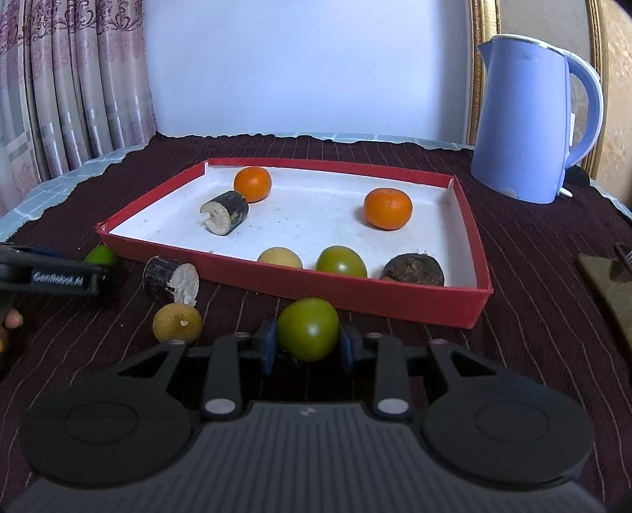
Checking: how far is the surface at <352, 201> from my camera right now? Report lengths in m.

0.311 meters

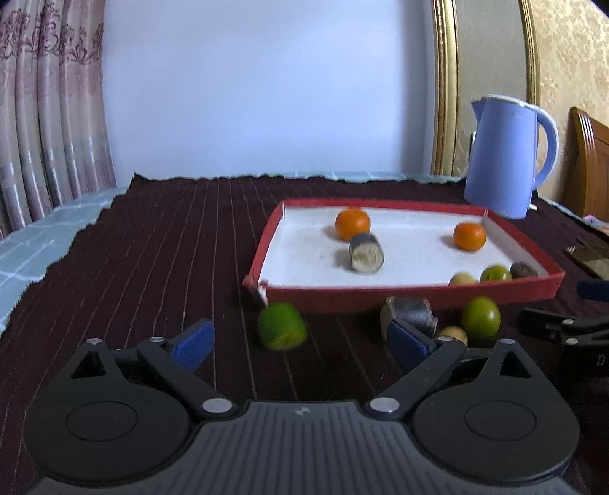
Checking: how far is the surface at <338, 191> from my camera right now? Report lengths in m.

0.530 meters

